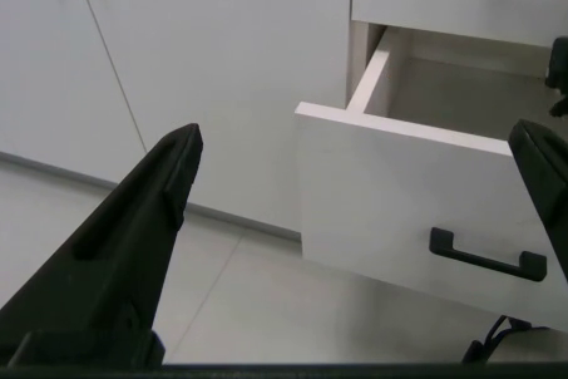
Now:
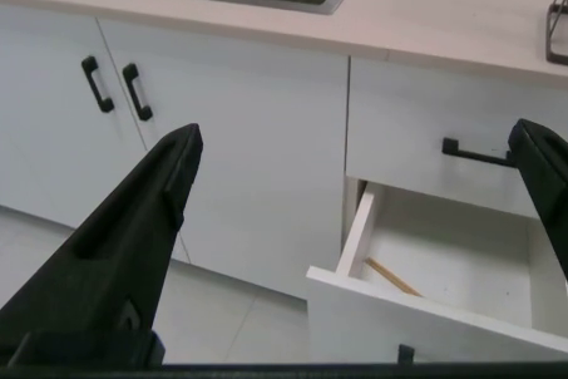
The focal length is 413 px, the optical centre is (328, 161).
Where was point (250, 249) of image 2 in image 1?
[231, 162]
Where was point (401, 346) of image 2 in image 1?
[436, 227]
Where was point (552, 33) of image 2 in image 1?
out of view
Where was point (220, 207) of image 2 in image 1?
[190, 99]
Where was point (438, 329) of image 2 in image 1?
[496, 178]
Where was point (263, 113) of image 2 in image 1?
out of view
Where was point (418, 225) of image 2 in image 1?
[444, 119]
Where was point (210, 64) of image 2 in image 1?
out of view
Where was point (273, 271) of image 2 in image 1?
[261, 194]
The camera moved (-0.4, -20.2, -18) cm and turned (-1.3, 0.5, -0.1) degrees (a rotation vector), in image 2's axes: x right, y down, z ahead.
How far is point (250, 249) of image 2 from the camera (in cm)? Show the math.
In image 1: (231, 162)
Lens distortion: small
Without the rotation = (231, 162) rotated by (1.3, -0.5, 0.1) degrees = (227, 152)
Parallax in y = 152 - 249 = -97 px
Pixels from centre = 152 - 161 = -9 px
Depth = (focal length × move down - pixels from centre × move ahead) / parallax = (413 × (-20.2) - (-9) × (-18)) / (-97) = (-8342.6 - 162) / (-97) = -8504.6 / (-97) = 87.7 cm
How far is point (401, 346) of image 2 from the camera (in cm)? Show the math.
In image 1: (436, 227)
Lens distortion: small
Without the rotation = (436, 227) rotated by (1.3, -0.5, 0.1) degrees = (432, 217)
Parallax in y = 217 - 346 = -129 px
Pixels from centre = 217 - 161 = 56 px
Depth = (focal length × move down - pixels from centre × move ahead) / parallax = (413 × (-20.2) - 56 × (-18)) / (-129) = (-8342.6 - (-1008)) / (-129) = -7334.6 / (-129) = 56.9 cm
